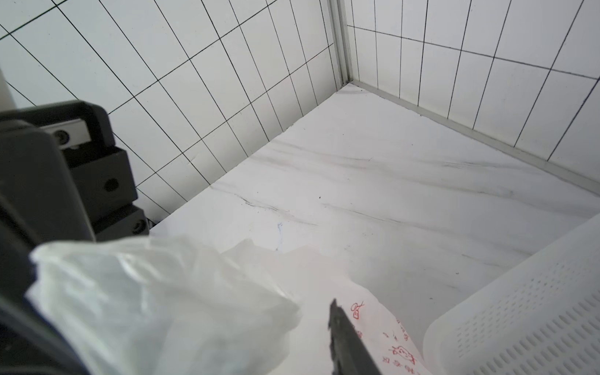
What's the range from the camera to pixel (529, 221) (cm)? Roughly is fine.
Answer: About 40 centimeters.
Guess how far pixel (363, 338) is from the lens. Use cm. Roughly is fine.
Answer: About 21 centimeters.
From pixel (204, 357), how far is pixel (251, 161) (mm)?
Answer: About 639 millimeters.
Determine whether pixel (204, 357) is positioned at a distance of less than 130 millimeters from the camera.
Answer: Yep.
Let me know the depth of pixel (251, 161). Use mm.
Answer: About 678 millimeters.
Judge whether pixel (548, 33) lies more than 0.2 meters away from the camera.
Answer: Yep.
